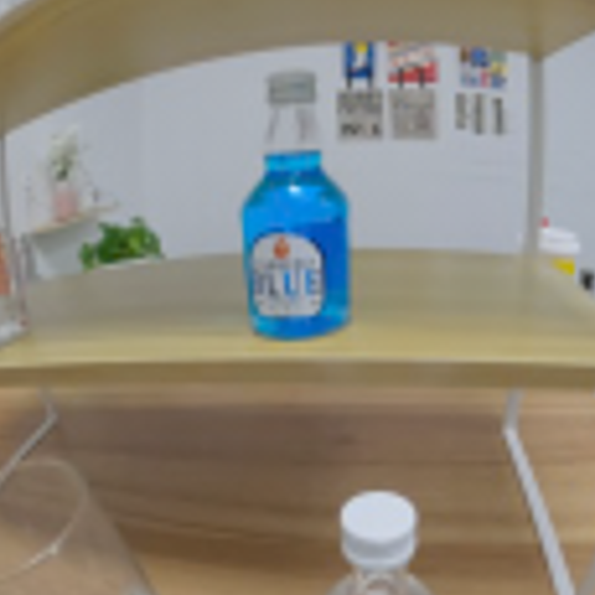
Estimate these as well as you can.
Of pixel (x=364, y=188) and pixel (x=33, y=488), the more remote from the camera is pixel (x=364, y=188).
Straight-line distance, pixel (x=364, y=188) to pixel (x=318, y=261): one hundred eighty-three centimetres.
The camera sees pixel (x=333, y=106) at a depth of one hundred eighty-three centimetres.
In camera coordinates, pixel (x=514, y=59) has a depth of one hundred sixty-one centimetres.
